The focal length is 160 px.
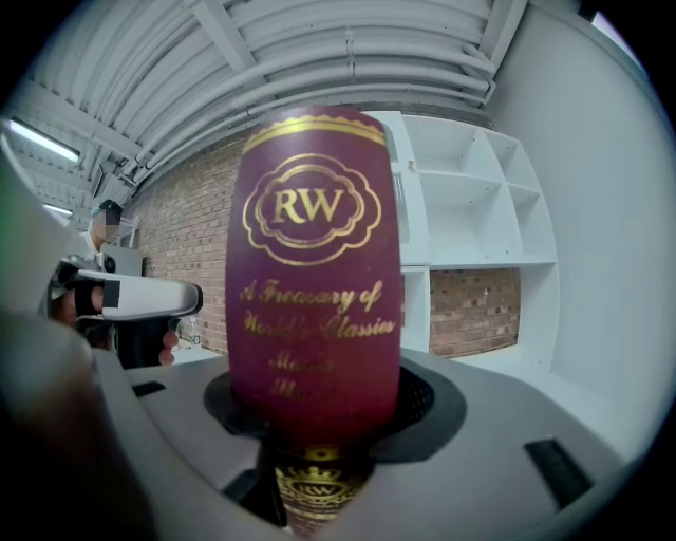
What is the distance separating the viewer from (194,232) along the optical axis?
3.195ft

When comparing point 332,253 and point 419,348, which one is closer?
point 332,253

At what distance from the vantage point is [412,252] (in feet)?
1.412

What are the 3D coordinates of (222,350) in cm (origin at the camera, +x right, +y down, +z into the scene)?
(-75.4, 53.6, 84.6)

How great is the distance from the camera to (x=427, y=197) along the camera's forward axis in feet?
1.977

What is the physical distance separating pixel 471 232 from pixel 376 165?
869 mm

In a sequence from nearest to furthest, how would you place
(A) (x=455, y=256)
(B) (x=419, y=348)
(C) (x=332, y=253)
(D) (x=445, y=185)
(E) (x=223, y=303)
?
(C) (x=332, y=253) < (B) (x=419, y=348) < (D) (x=445, y=185) < (A) (x=455, y=256) < (E) (x=223, y=303)

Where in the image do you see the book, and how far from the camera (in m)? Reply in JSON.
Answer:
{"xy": [315, 276], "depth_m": 0.052}

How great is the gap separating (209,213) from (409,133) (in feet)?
4.448

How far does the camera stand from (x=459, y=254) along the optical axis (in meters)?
0.641

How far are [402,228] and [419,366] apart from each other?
44.4 cm

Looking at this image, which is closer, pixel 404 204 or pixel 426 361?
pixel 426 361

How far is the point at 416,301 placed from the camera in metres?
0.505

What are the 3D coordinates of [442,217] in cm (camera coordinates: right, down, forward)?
(50.2, -24.8, 66.6)

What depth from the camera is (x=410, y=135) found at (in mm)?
580

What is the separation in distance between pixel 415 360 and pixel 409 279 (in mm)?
569

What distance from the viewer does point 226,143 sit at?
3.414 feet

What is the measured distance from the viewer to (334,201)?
0.180 feet
